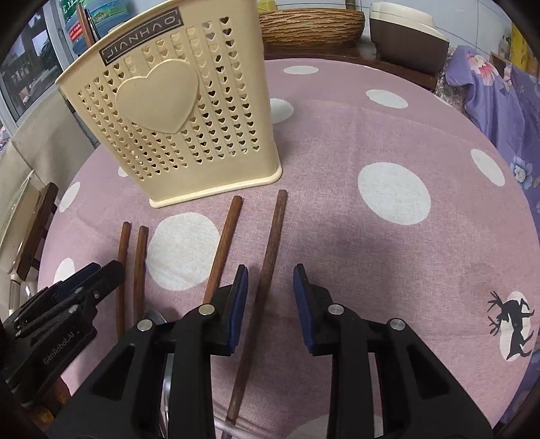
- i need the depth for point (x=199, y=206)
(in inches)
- Looks like 6.8in.
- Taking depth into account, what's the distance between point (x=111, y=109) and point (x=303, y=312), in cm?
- Looks like 16.3cm.
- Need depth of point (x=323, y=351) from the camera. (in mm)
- Its depth is about 61mm.
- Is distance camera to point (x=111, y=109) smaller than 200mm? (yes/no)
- yes
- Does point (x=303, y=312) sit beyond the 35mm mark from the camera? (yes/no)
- yes
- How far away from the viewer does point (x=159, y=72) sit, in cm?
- About 8.2cm from the camera.
